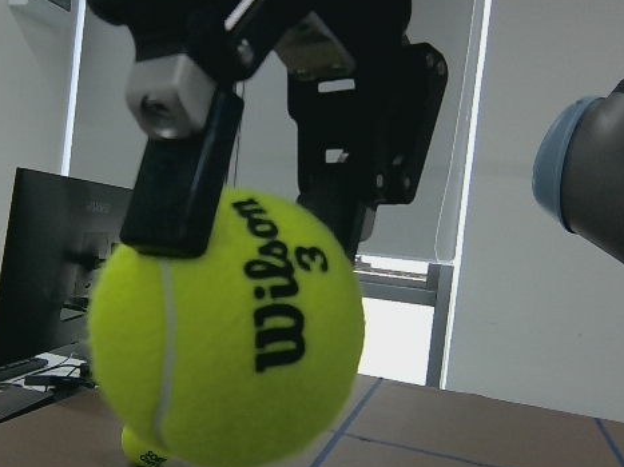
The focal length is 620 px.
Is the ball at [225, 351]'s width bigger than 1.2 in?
yes
